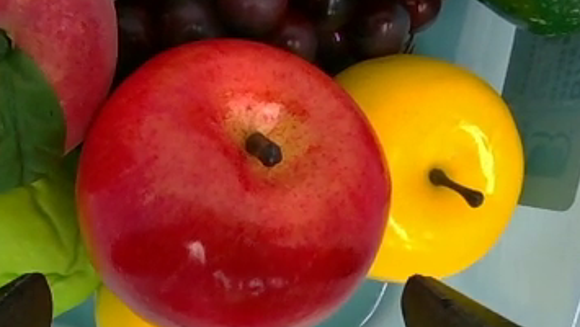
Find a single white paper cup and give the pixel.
single white paper cup not visible
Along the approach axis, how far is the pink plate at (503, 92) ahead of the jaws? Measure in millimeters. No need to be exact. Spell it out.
no pink plate in view
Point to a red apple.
(227, 190)
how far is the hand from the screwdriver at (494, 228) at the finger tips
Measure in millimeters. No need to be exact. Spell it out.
screwdriver not found
